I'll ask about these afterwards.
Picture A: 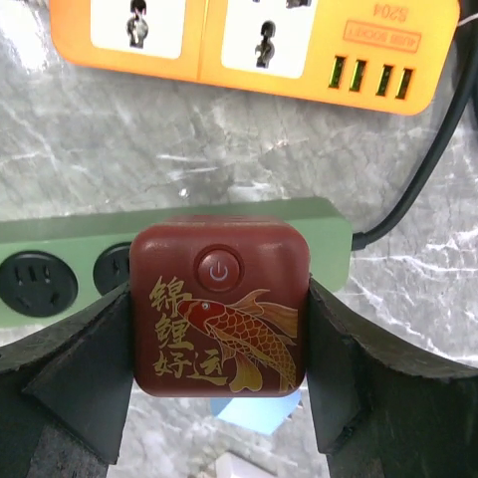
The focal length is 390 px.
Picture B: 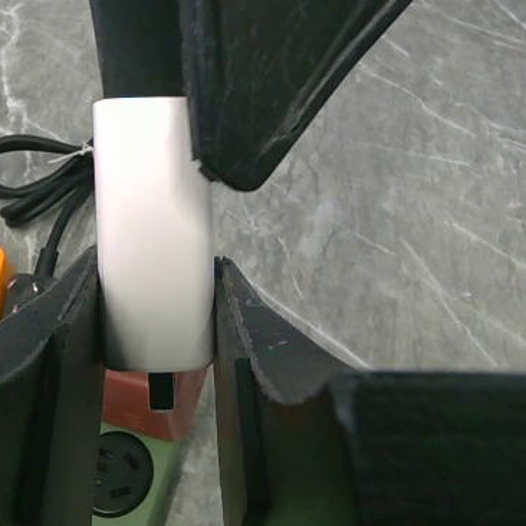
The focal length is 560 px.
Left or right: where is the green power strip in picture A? left
